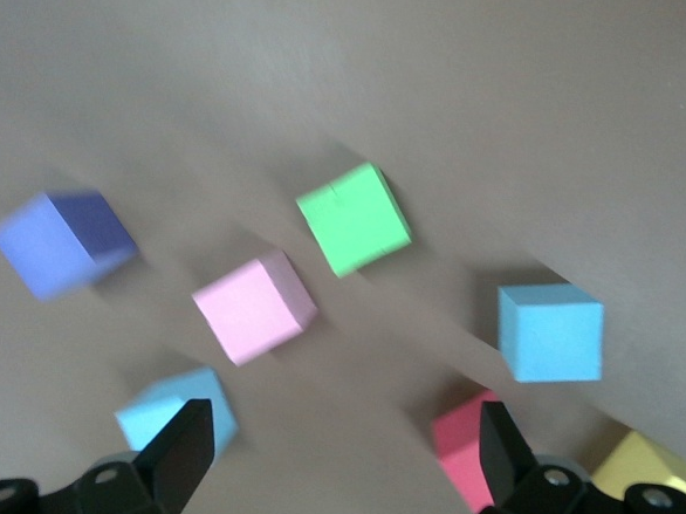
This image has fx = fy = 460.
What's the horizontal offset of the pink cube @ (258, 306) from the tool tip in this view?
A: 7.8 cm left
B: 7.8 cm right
A
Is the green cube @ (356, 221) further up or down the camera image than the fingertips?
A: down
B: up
B
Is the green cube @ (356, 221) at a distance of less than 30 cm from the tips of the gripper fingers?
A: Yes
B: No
A
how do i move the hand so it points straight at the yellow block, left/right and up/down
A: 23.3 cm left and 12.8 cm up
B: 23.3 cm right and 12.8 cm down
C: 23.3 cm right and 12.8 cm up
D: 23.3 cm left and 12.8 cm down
B
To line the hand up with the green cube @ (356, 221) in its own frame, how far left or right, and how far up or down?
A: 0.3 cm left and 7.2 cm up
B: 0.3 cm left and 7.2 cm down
A
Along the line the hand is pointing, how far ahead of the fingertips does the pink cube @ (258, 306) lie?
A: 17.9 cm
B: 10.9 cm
A
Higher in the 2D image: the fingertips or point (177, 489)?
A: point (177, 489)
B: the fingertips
B
